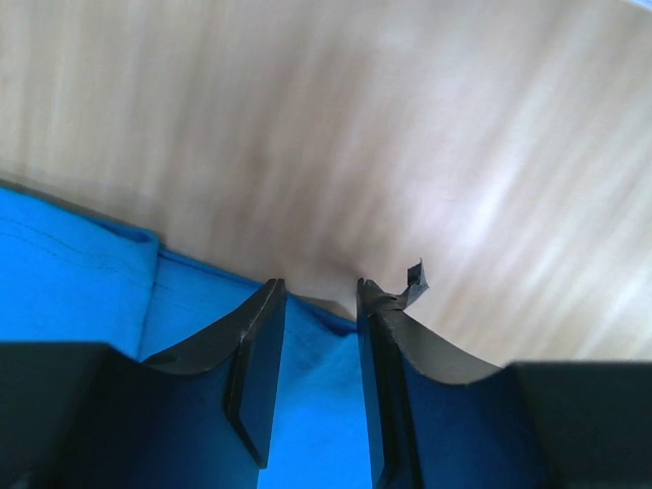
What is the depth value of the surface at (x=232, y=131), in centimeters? Approximately 13.4 cm.
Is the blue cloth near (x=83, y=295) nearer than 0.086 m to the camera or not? No.
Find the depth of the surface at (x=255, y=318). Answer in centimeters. Close to 10.3 cm.
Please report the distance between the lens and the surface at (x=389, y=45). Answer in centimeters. Depth: 12.2 cm.
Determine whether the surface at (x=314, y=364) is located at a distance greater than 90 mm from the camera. Yes.
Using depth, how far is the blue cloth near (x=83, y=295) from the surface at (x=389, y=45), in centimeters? roughly 14.3 cm
